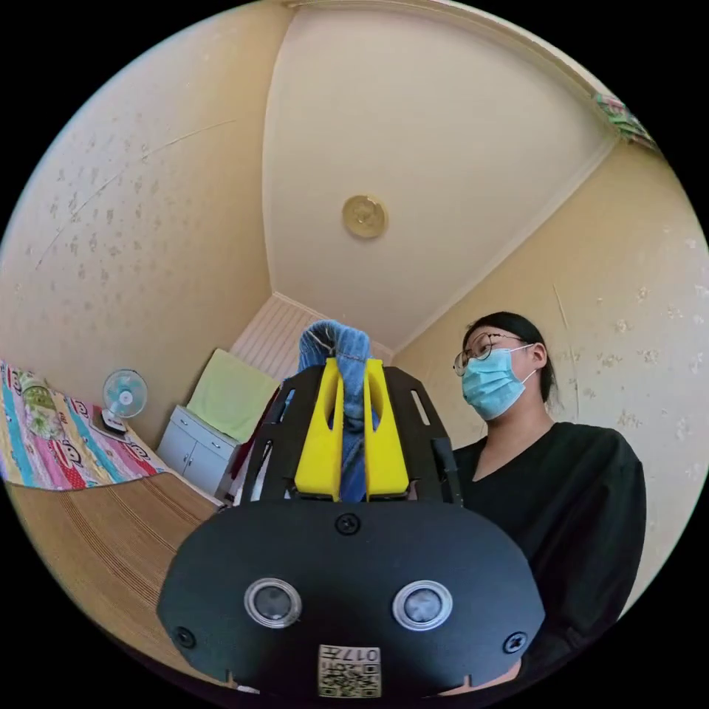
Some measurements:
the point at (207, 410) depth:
209.8 centimetres.
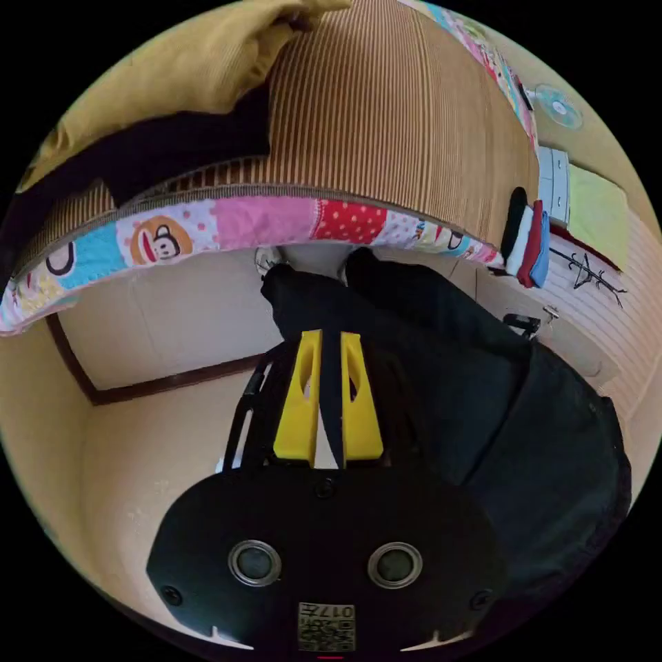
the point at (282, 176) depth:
19.0 centimetres.
